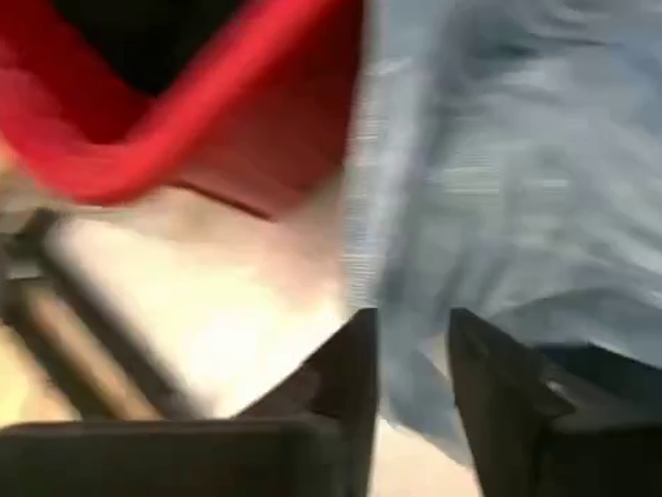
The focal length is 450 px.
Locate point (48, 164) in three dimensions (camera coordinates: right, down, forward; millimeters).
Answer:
(-111, -33, 187)

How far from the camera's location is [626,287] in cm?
26.4

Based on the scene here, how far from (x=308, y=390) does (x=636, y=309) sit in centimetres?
27.6

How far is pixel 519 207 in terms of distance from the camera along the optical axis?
11.08 inches

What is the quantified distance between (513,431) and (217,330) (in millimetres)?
371

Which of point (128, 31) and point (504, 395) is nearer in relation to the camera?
point (504, 395)

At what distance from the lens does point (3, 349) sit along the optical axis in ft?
1.507

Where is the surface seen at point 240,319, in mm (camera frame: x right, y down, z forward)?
(-78, 62, 401)

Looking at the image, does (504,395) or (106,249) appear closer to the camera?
(504,395)

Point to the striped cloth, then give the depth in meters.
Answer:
(546, 207), 0.279 meters

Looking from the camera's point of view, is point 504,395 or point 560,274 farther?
point 560,274

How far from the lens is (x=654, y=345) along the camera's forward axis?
0.255m

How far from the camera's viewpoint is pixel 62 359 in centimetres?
43.4

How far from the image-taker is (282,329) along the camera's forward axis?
1.277ft

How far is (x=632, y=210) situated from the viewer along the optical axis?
10.54 inches

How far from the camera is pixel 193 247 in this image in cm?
42.3

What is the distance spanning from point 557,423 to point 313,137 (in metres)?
0.258

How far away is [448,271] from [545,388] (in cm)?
22.1
